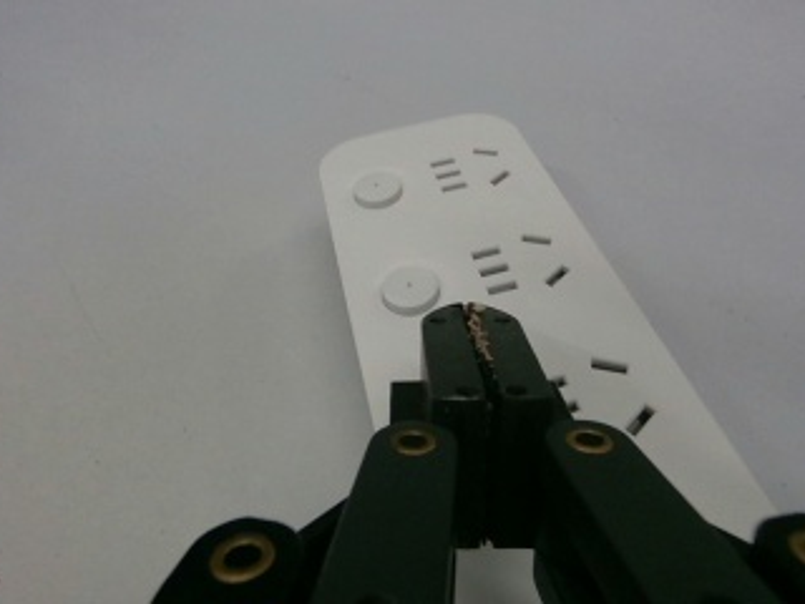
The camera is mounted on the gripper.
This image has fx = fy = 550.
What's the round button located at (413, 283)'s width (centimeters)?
approximately 1.4 cm
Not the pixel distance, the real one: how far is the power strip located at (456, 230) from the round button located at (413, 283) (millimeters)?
approximately 23 mm
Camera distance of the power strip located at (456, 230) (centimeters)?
approximately 15.1 cm
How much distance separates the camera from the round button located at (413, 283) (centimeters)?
approximately 13.8 cm
